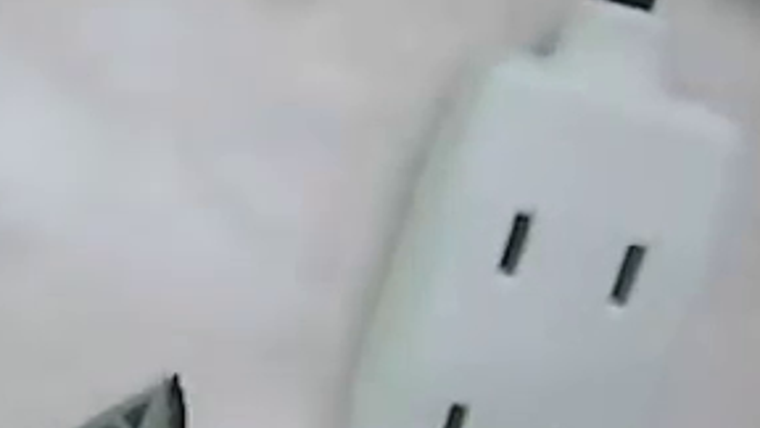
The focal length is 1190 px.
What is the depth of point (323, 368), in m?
0.15
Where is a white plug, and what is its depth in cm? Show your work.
Pixel: (552, 262)
Edges: (412, 207), (691, 307)
Size in the image = sqrt((691 - 412)**2 + (307 - 207)**2) = 296 px
Physical size ~ 3.5 cm
Distance = focal length * physical size / size in the image = 1190 * 3.5 / 296 = 14.1 cm
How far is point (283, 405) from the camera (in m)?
0.15
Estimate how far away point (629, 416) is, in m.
0.14
